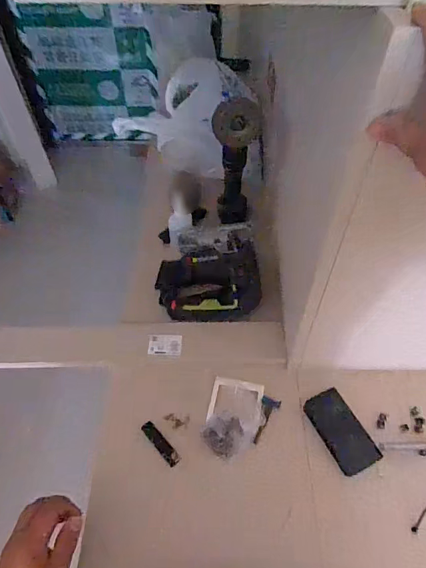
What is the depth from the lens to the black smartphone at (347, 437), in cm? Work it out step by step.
Edges: (318, 393), (366, 469)
Actual size parallel to the image plane ≈ 14.6 cm
Apparent size = sqrt((366 - 318)^2 + (469 - 393)^2) = 90 px
Focal length ≈ 400 px
Distance = focal length * actual size / apparent size = 400 * 14.6 / 90 = 64.9 cm
